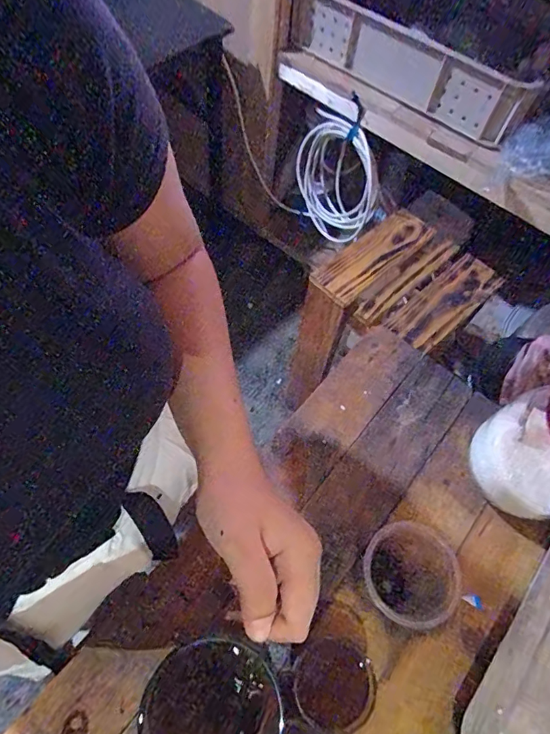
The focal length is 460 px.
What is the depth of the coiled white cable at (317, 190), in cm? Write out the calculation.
Edge pixels: (319, 108), (347, 243)
Physical span: about 36.2 cm
Apparent span = sqrt((347 - 319)^2 + (243 - 108)^2) = 138 px
Depth = focal length * physical span / apparent span = 460 * 36.2 / 138 = 120.7 cm
